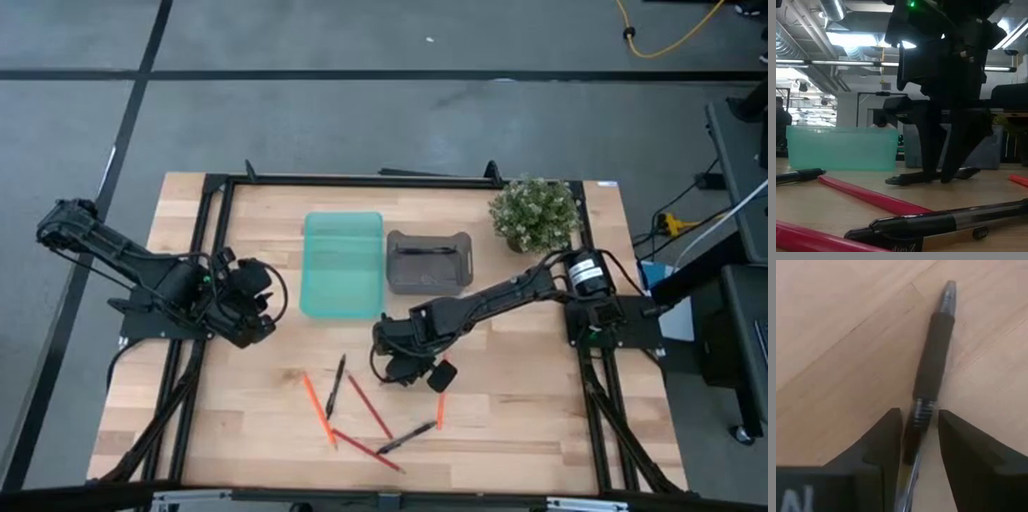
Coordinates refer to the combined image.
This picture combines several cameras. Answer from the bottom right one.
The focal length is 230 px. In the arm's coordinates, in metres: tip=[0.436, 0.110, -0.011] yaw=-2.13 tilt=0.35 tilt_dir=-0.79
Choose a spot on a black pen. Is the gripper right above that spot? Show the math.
Black pen: at (932, 358)
Going straight down, the gripper lands at: (916, 424)
Gap right in the picture ≈ 0.004 m
Gap up in the picture ≈ 0.030 m
Picture right, in the arm's axes = (cos(yaw), sin(yaw)) = (cos(-2.13), sin(-2.13)) = (-0.531, -0.848)
Picture up, in the arm's axes = (-sin(yaw), cos(yaw)) = (0.848, -0.531)
Move = gap right × picture right + gap up × picture up = 0.004 × (-0.531, -0.848) + 0.030 × (0.848, -0.531) = (0.023, -0.019) m
Goal = tip + move = (0.436, 0.110) + (0.023, -0.019) = (0.459, 0.091) m
Distance to move = √(0.023² + (-0.019)²) = 0.030 m
Lined up (within 0.02 m)? 0.030 ≥ 0.02, so no
